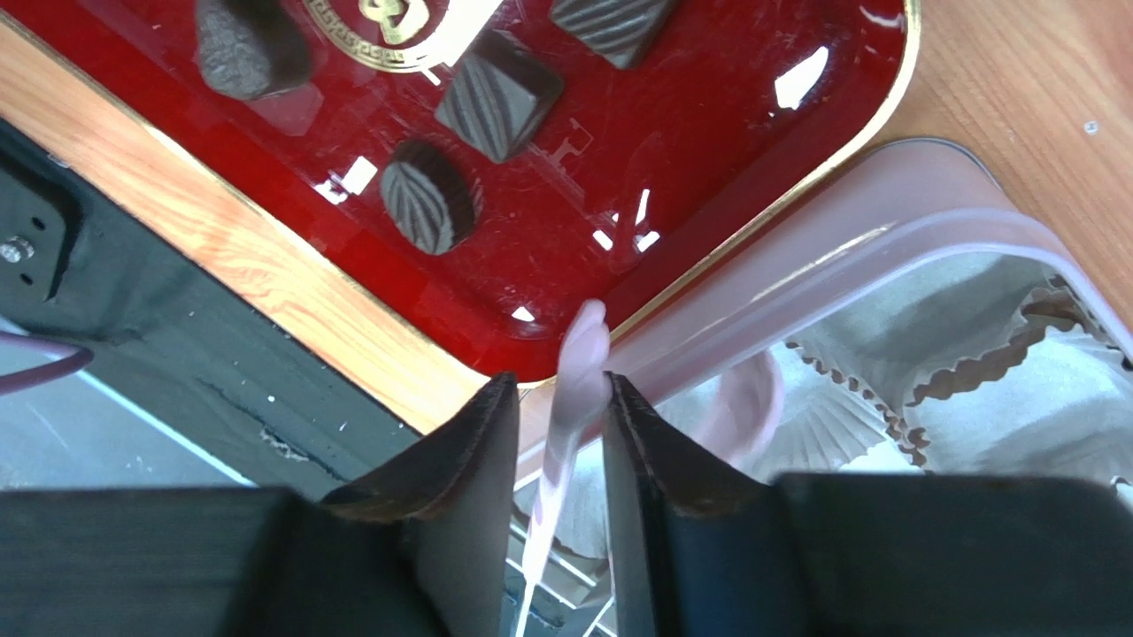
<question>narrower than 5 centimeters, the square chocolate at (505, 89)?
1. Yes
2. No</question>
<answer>1.</answer>
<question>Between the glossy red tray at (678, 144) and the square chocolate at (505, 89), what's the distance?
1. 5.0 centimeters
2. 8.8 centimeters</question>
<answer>1.</answer>
